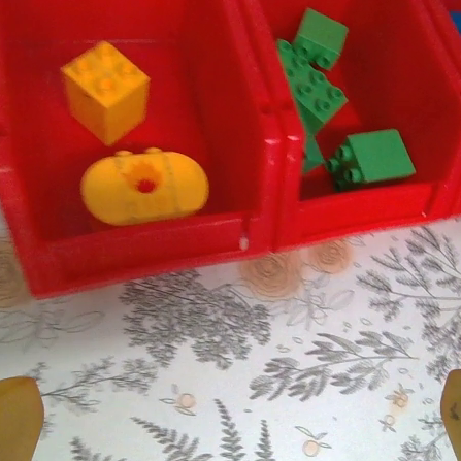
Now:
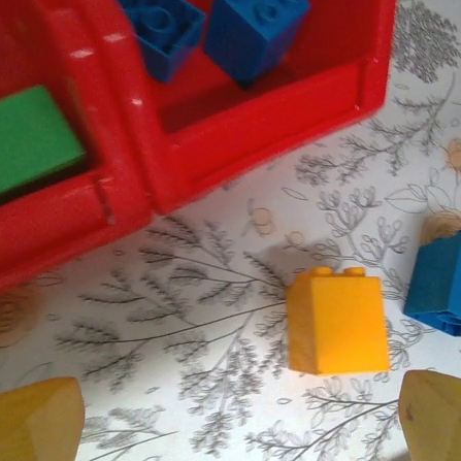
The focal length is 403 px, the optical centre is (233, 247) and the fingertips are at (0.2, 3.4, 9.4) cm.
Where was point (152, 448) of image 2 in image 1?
[404, 363]
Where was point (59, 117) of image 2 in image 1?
[405, 149]
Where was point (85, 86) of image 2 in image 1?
out of view
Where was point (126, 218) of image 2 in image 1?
[433, 214]
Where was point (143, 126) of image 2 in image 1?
out of view
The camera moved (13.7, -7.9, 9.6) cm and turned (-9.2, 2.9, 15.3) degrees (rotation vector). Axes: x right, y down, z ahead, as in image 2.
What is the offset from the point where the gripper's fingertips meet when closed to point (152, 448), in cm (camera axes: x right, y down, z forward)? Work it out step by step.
Same point in image 1: (404, 363)
Lens distortion: small
Corrected for the turn = (404, 363) rotated by (9.2, -2.9, -15.3) degrees = (392, 251)
Disparity in x = 392 − 152 = 240 px
Pixels from centre = 392 − 233 = 159 px
Depth = (focal length × move right − pixels from centre × move ahead) ÷ disparity = (403 × 13.7 − 159 × 9.6) ÷ 240 = (5521.1 − 1526.4) ÷ 240 = 3994.7 ÷ 240 = 16.6 cm
Right of the camera = (x − centre x) × depth ÷ focal length = (152 − 233) × 16.6 ÷ 403 = -3.3 cm
Down from the camera = (y − centre y) × depth ÷ focal length = (448 − 247) × 16.6 ÷ 403 = 8.3 cm
From the fingertips = (right, down, depth) − fingertips = (-3.3, 8.3, 16.6) − (0.2, 3.4, 9.4) = (-3.5, 4.9, 7.2) cm
Would the fingertips close on that exact spot? no
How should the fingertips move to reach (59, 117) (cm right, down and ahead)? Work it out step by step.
Same point in image 1: (405, 149)
Lens distortion: small
Corrected for the turn = (405, 149) rotated by (9.2, -2.9, -15.3) degrees = (350, 38)
Disparity in x = 350 − 59 = 291 px
Pixels from centre = 350 − 233 = 117 px
Depth = (focal length × move right − pixels from centre × move ahead) ÷ disparity = (403 × 13.7 − 117 × 9.6) ÷ 291 = (5521.1 − 1123.2) ÷ 291 = 4397.9 ÷ 291 = 15.1 cm
Right of the camera = (x − centre x) × depth ÷ focal length = (59 − 233) × 15.1 ÷ 403 = -6.5 cm
Down from the camera = (y − centre y) × depth ÷ focal length = (117 − 247) × 15.1 ÷ 403 = -4.9 cm
From the fingertips = (right, down, depth) − fingertips = (-6.5, -4.9, 15.1) − (0.2, 3.4, 9.4) = (-6.7, -8.3, 5.7) cm
Would the fingertips close on that exact spot? no
